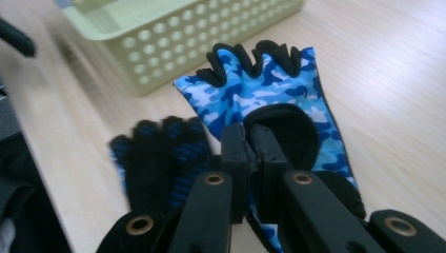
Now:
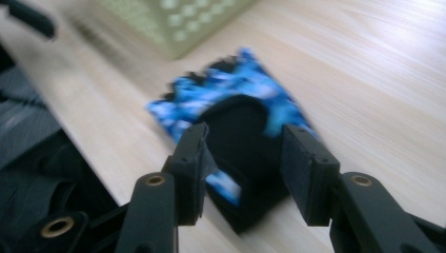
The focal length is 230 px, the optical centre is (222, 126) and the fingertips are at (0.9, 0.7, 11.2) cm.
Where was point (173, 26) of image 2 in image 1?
[138, 73]
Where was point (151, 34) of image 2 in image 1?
[121, 74]
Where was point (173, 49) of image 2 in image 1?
[137, 89]
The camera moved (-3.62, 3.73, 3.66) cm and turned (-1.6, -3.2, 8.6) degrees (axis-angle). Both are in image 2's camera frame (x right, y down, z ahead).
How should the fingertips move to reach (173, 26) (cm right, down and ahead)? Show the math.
Same point in image 1: (138, 73)
Lens distortion: small
Without the rotation = (138, 73) rotated by (1.6, 3.2, -8.6) degrees = (144, 79)
Shift in y = 79 - 26 = 53 px
Pixels from centre = 79 - 126 = -47 px
Depth = (focal length × move down - pixels from centre × move ahead) / shift = (230 × 3.73 - (-47) × 3.66) / 53 = (857.9 - (-172.02)) / 53 = 1029.92 / 53 = 19.4 cm
Right of the camera = (x - centre x) × depth / focal length = (173 - 222) × 19.4 / 230 = -4.1 cm
Down from the camera = (y - centre y) × depth / focal length = (26 - 126) × 19.4 / 230 = -8.4 cm
Offset = (right, down, depth) - fingertips = (-4.1, -8.4, 19.4) - (0.9, 0.7, 11.2) = (-5.0, -9.1, 8.2) cm
Between the fingers? no
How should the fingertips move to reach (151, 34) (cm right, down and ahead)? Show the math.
Same point in image 1: (121, 74)
Lens distortion: small
Without the rotation = (121, 74) rotated by (1.6, 3.2, -8.6) degrees = (128, 83)
Shift in y = 83 - 34 = 49 px
Pixels from centre = 83 - 126 = -43 px
Depth = (focal length × move down - pixels from centre × move ahead) / shift = (230 × 3.73 - (-43) × 3.66) / 49 = (857.9 - (-157.38)) / 49 = 1015.28 / 49 = 20.7 cm
Right of the camera = (x - centre x) × depth / focal length = (151 - 222) × 20.7 / 230 = -6.4 cm
Down from the camera = (y - centre y) × depth / focal length = (34 - 126) × 20.7 / 230 = -8.3 cm
Offset = (right, down, depth) - fingertips = (-6.4, -8.3, 20.7) - (0.9, 0.7, 11.2) = (-7.3, -9.0, 9.5) cm
Between the fingers? no
